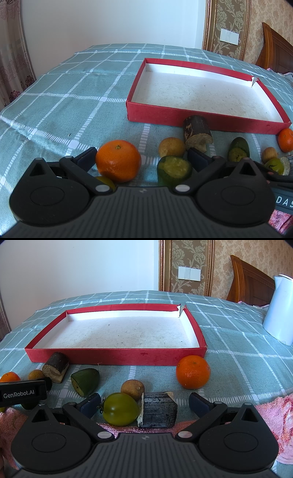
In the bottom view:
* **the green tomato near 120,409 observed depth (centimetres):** 11.6
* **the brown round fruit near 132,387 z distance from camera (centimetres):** 14.4
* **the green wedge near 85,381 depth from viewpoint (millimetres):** 148
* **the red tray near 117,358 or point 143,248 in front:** red tray near 117,358
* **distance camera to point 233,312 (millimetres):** 424
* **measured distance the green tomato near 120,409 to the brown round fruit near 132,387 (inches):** 1.3
